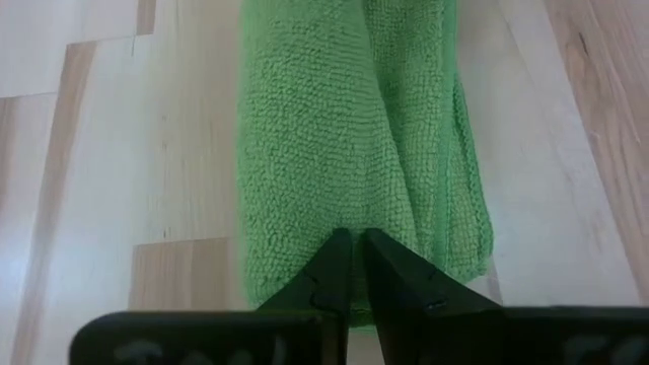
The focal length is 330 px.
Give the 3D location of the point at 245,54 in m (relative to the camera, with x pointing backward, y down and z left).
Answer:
(-0.113, -0.045, 0.028)

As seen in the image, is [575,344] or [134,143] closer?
[575,344]

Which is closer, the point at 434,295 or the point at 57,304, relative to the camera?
the point at 434,295

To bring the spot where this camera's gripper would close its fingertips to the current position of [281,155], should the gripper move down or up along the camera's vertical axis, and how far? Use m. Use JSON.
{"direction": "up", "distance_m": 0.027}

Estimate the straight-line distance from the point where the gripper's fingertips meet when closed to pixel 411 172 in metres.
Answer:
0.029

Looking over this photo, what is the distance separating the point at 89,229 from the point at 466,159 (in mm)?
148

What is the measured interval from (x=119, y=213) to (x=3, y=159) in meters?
0.062

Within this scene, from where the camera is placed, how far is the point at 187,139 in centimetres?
13.7

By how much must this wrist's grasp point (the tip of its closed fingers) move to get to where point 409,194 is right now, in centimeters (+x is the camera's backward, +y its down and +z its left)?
(-0.2, -1.5, -1.8)

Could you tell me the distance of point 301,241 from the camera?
99mm

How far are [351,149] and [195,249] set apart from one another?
2.77 inches

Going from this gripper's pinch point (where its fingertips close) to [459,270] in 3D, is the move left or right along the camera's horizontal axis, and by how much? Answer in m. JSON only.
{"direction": "right", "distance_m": 0.033}

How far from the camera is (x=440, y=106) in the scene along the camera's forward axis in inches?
4.59

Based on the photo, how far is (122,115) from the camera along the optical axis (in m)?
0.143

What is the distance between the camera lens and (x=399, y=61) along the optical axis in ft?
0.411

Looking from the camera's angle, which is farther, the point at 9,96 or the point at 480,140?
the point at 9,96

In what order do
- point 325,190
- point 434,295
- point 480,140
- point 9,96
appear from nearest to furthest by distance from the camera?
point 434,295 < point 325,190 < point 480,140 < point 9,96

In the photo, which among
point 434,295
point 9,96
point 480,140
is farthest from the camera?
point 9,96

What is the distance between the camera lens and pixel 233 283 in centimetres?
12.0

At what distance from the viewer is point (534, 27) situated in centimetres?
13.6

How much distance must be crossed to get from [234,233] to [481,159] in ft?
0.319

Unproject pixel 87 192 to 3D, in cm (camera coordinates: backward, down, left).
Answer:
(-13.4, 0.3, 9.8)

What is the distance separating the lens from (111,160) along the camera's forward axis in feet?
0.450

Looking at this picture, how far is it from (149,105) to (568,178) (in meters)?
0.170

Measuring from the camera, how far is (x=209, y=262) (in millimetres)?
123

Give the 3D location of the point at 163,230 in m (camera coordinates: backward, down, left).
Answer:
(-0.127, 0.018, 0.063)

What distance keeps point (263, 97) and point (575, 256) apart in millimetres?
118
